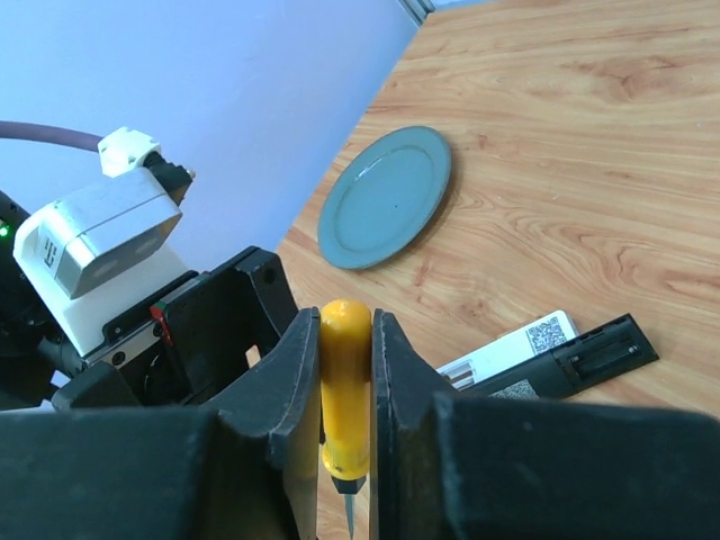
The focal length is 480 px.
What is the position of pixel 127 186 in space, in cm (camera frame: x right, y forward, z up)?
(-8.4, 17.2, 3.0)

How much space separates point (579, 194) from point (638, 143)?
0.215 ft

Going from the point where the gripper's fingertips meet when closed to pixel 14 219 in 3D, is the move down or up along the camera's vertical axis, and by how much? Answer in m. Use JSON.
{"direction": "up", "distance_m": 0.040}

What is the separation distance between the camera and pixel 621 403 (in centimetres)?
35.9

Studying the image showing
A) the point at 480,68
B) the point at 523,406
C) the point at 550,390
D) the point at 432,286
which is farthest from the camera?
the point at 480,68

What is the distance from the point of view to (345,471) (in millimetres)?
163

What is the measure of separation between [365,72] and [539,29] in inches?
12.68

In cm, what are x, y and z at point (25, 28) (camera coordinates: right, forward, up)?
(-42.0, 58.3, 30.3)

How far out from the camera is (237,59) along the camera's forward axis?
72.9 centimetres

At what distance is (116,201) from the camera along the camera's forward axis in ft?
0.55

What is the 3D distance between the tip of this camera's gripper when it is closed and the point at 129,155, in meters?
0.10

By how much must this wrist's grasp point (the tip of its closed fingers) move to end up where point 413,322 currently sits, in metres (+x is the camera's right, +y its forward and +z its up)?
(0.068, 0.374, -0.039)

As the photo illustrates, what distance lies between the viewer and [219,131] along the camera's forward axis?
0.74 metres

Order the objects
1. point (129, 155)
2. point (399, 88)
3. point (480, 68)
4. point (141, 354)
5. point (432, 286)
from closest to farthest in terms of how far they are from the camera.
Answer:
1. point (129, 155)
2. point (141, 354)
3. point (432, 286)
4. point (480, 68)
5. point (399, 88)

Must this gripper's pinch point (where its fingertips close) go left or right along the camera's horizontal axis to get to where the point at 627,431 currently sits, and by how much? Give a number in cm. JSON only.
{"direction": "right", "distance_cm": 3.0}

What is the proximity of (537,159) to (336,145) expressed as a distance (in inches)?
16.62

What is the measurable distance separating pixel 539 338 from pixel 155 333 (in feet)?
0.99

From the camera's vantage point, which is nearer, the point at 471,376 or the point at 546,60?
the point at 471,376

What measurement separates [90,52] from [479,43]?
1.755 ft

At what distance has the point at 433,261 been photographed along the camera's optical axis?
0.55 metres

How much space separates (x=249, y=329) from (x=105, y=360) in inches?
2.76

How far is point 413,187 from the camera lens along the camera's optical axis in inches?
24.31

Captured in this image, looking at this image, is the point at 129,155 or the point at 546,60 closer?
the point at 129,155

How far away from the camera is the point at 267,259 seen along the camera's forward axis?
0.23 m

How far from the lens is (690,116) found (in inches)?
16.71

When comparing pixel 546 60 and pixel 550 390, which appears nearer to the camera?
pixel 550 390

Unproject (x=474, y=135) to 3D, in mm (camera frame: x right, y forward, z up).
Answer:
(141, 602, 167)
